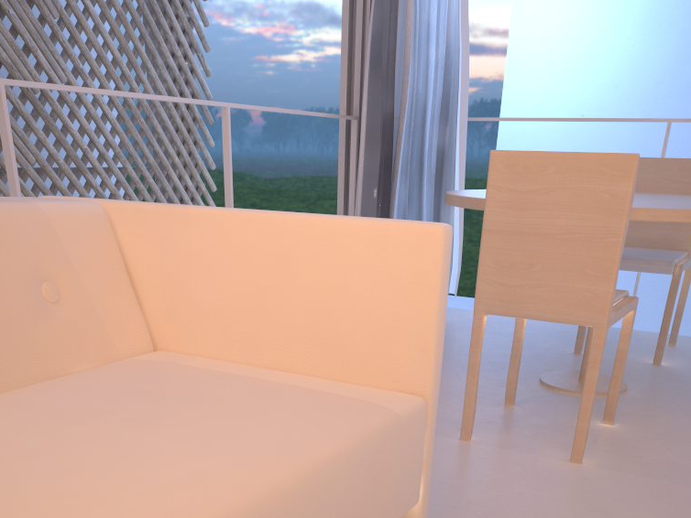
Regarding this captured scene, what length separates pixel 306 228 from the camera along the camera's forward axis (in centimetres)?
75

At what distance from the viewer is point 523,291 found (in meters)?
1.12

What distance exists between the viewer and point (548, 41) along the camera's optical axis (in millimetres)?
8290

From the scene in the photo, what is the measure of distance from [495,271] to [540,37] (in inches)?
300

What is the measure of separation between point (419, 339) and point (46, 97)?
3.24 metres

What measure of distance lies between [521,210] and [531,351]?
0.77 m

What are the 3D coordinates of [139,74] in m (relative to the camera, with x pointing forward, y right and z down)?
(4.16, -0.98, -0.81)

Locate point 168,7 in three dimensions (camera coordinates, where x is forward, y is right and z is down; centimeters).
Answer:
(437, -87, -113)

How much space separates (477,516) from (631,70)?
25.1ft

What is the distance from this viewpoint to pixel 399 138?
2.24 meters

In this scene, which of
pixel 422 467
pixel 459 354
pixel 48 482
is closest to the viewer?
pixel 48 482

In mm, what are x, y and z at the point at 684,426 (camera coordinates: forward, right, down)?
(1291, 581, 271)

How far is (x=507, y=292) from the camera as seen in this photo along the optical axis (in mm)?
1135

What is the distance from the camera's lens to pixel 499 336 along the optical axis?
6.49 ft

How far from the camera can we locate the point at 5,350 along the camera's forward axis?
696 millimetres

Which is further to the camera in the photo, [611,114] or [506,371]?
[611,114]

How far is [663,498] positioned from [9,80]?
1.14 m

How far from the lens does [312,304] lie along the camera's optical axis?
0.76 meters

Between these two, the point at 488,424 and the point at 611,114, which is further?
the point at 611,114

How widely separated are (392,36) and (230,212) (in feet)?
4.91

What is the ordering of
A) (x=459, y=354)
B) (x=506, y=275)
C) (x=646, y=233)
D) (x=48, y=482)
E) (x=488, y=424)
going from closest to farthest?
(x=48, y=482), (x=506, y=275), (x=488, y=424), (x=459, y=354), (x=646, y=233)

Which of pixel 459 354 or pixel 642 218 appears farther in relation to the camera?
pixel 459 354

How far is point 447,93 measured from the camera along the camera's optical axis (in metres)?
2.17
